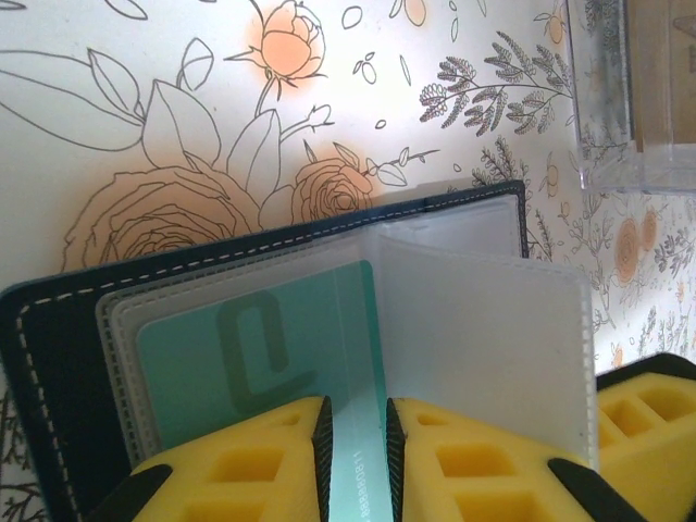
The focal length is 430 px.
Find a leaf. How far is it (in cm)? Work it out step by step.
Location: (179, 125)
Opposite edges: (181, 90), (181, 165)
Span in the image = 165 - 90 = 75 px
Actual span ~ 1.5 cm
Distance = focal length * actual span / span in the image = 430 * 1.5 / 75 = 8.6 cm
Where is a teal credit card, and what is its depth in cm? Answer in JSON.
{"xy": [221, 363], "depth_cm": 8.1}
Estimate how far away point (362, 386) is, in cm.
10.6
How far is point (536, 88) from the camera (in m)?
0.169
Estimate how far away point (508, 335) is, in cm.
7.8
